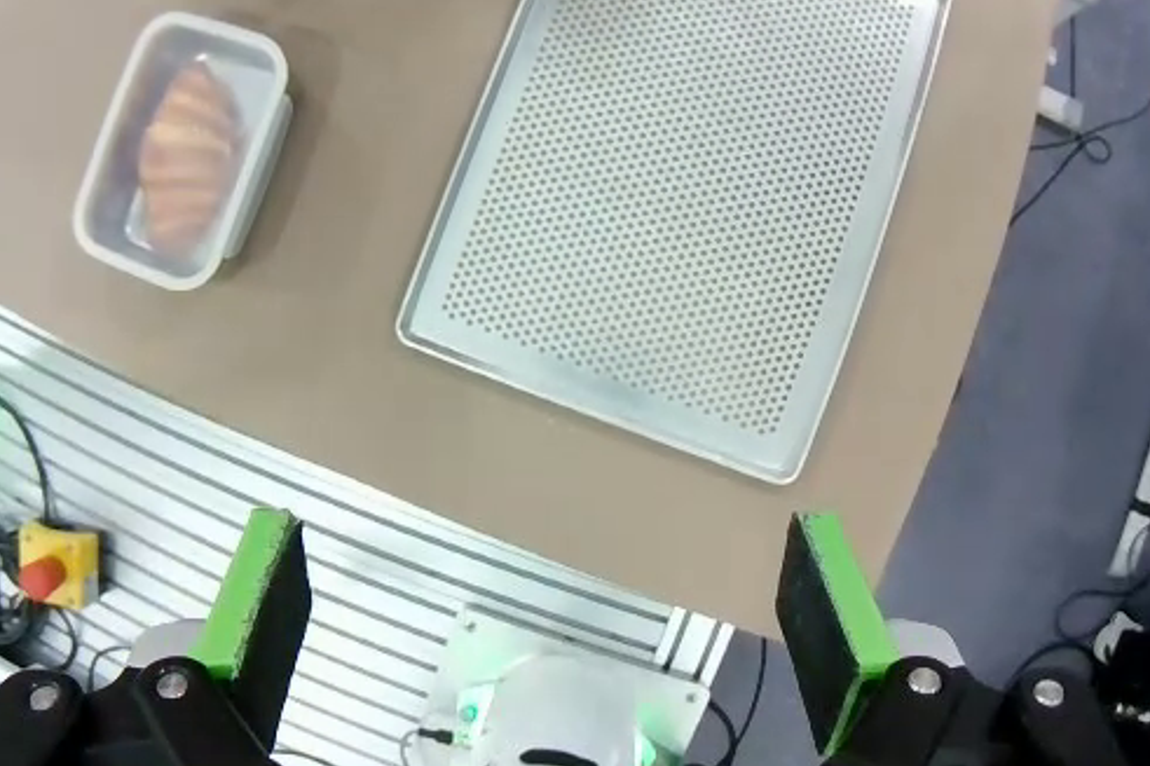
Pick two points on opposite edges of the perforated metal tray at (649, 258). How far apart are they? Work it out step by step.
Physical size ≈ 30.6 cm
Edge pixels: (488, 89), (881, 236)
Size in the image = √((881 - 488)² + (236 - 89)²) = 420 px
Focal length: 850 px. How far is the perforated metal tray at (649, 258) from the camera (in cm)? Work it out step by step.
Distance from the camera = focal length × physical size / size in the image = 850 × 30.6 / 420 = 61.9 cm
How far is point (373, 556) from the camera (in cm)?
74.4
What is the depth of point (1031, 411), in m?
1.425
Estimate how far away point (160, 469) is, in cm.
76.0
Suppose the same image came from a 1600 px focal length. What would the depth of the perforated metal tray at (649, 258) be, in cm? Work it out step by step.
Distance from the camera = focal length × physical size / size in the image = 1600 × 30.6 / 420 = 116.6 cm
